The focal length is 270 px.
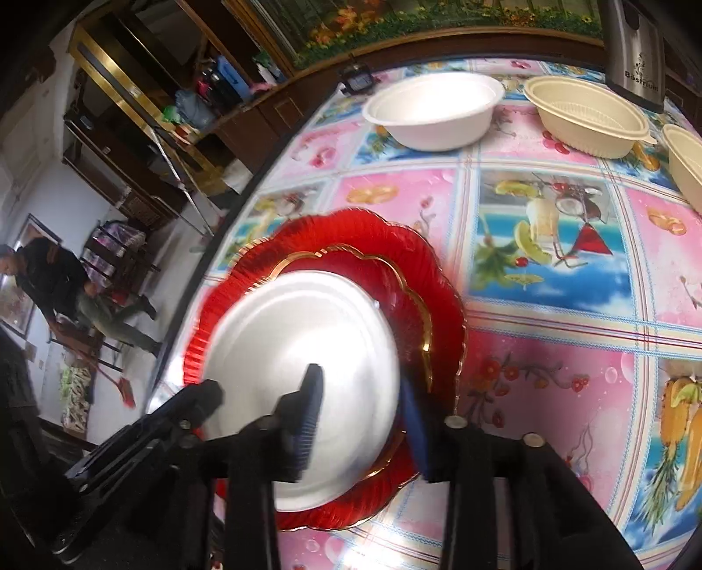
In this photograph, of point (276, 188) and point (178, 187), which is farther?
point (178, 187)

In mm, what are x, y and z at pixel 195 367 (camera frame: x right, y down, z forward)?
(-130, 52, 182)

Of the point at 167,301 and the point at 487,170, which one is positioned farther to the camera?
the point at 167,301

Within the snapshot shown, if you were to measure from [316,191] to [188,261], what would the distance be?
2362mm

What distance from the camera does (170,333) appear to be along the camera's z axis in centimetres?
30.0

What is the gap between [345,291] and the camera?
0.140 metres

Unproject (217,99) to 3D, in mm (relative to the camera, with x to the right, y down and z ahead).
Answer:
(-841, -1208, 1106)

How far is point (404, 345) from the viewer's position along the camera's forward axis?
0.458ft

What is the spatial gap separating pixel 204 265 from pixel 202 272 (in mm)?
11

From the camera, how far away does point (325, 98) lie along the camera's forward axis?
0.475 meters

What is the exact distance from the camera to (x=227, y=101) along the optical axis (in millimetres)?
1131

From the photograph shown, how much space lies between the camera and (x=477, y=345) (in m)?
0.148

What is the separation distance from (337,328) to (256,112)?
148.5 centimetres

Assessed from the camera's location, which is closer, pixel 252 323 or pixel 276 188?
pixel 252 323

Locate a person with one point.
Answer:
[57,285]

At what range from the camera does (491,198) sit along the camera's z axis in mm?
187

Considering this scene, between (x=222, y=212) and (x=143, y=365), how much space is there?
1.557 m

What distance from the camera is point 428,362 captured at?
0.126 m
